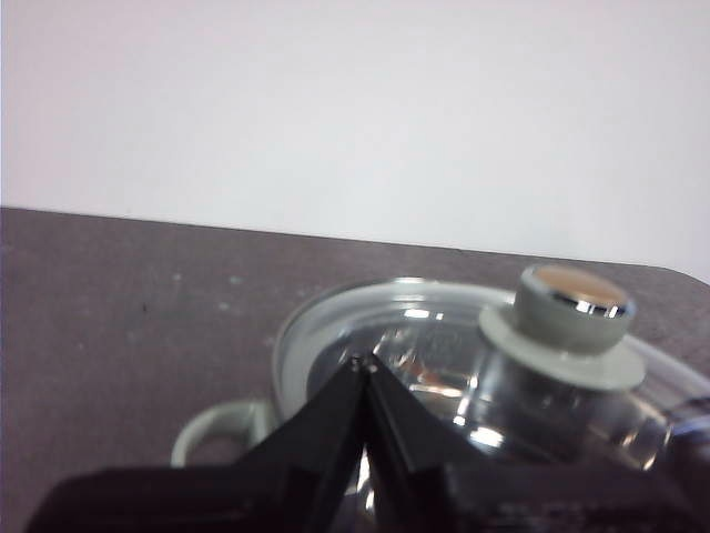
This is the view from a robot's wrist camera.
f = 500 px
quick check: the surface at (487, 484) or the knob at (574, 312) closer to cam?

surface at (487, 484)

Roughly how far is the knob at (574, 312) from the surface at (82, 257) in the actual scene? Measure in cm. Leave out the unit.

54.9

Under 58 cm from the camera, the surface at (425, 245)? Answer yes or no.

no

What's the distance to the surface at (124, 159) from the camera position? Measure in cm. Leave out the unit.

68.8

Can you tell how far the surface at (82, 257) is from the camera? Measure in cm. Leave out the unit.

57.4

